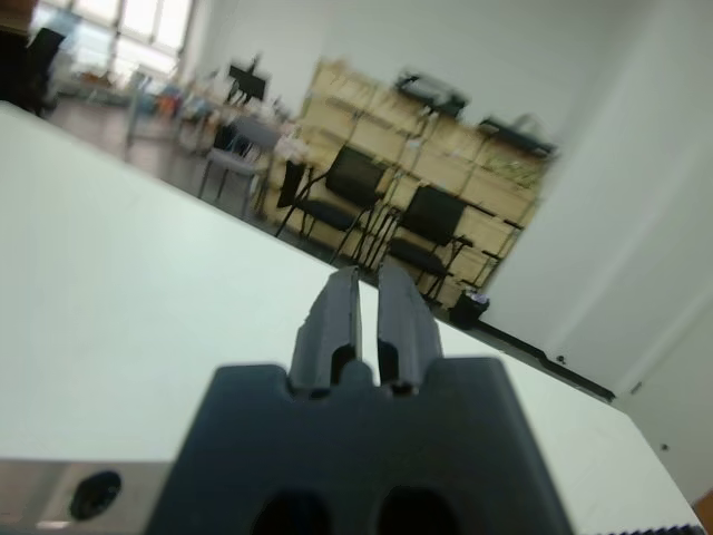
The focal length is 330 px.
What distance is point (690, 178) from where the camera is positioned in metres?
1.92

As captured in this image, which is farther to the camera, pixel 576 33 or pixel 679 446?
pixel 576 33

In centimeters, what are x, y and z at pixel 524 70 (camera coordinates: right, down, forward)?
(116.3, -160.4, 244.4)

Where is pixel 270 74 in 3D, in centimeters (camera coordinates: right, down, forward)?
(-95.0, -206.3, 320.6)

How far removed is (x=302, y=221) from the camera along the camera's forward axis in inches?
101.93

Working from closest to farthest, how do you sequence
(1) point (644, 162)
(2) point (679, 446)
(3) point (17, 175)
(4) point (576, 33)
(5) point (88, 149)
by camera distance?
(3) point (17, 175) → (5) point (88, 149) → (2) point (679, 446) → (1) point (644, 162) → (4) point (576, 33)

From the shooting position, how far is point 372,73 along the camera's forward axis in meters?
2.68

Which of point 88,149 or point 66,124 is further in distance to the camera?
point 66,124

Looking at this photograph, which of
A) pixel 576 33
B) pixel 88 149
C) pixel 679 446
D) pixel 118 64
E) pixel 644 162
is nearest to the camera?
pixel 88 149

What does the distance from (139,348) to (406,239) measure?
7.304ft

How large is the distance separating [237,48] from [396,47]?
1.70 meters

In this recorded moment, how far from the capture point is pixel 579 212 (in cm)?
214.7

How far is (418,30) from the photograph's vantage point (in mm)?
2546

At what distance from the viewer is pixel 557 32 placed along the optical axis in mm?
2345

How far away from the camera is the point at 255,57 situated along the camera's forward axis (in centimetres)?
321.6

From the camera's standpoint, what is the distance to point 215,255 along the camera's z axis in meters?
0.47

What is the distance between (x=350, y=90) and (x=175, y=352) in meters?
2.77

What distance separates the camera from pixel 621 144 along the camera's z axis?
2004mm

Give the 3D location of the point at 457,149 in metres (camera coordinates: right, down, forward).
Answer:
(0.657, -1.001, 2.426)

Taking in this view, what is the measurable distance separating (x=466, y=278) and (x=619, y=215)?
1.02 metres

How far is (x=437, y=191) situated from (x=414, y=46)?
124.8cm

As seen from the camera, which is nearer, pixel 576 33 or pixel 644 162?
pixel 644 162

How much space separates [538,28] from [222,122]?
2.83m
